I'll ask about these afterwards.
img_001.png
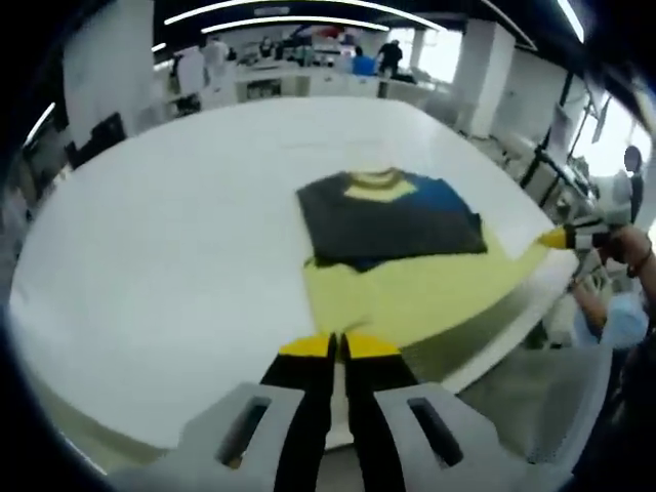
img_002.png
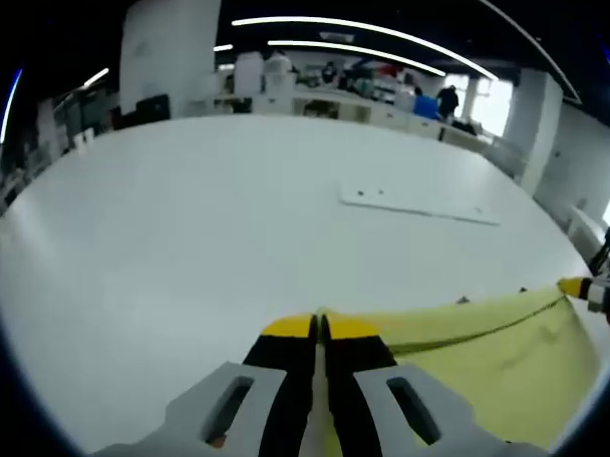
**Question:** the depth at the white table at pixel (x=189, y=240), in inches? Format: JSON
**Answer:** {"estimate_in": 7.8}

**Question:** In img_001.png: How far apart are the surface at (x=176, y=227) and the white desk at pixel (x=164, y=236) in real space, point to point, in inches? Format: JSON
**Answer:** {"estimate_in": 1.1}

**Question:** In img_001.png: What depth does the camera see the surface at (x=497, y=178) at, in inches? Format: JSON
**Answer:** {"estimate_in": 21.5}

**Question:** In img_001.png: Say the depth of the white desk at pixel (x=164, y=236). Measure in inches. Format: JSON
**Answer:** {"estimate_in": 11.5}

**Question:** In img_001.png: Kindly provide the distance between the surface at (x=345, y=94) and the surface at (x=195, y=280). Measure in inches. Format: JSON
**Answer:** {"estimate_in": 97.2}

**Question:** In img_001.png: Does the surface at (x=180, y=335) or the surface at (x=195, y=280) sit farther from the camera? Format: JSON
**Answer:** {"estimate": "surface at (x=195, y=280)"}

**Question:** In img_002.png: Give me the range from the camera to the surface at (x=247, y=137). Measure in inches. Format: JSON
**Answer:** {"estimate_in": 19.1}

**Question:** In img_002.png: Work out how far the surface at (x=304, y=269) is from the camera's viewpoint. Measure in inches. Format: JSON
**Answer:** {"estimate_in": 7.1}

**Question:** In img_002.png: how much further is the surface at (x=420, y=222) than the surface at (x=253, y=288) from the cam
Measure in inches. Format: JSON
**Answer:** {"estimate_in": 3.3}

